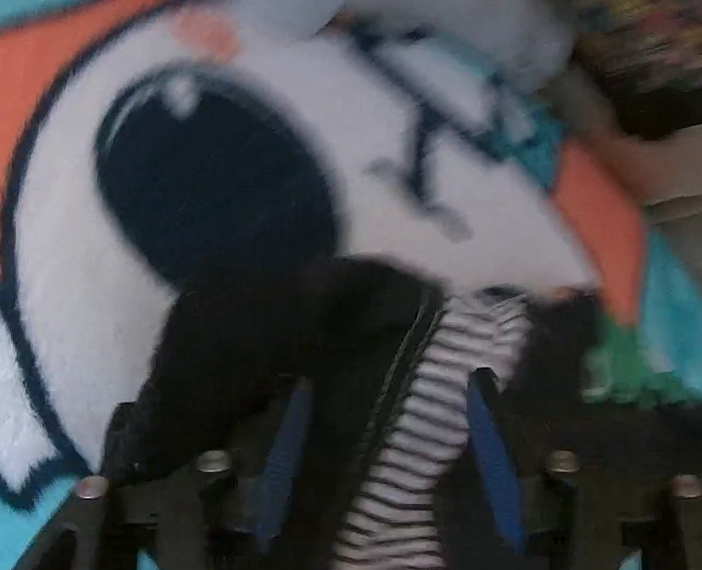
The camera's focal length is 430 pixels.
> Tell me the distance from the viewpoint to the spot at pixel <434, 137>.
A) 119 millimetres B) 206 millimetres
B)
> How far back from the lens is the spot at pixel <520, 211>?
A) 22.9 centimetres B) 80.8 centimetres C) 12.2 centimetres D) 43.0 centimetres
A)
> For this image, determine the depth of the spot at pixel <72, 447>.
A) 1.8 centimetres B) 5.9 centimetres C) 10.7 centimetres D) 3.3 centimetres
C)
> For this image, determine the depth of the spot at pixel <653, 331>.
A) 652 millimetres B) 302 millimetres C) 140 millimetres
B)
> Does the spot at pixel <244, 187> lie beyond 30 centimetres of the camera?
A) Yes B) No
B)
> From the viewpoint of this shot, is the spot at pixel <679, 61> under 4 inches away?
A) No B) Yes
A)
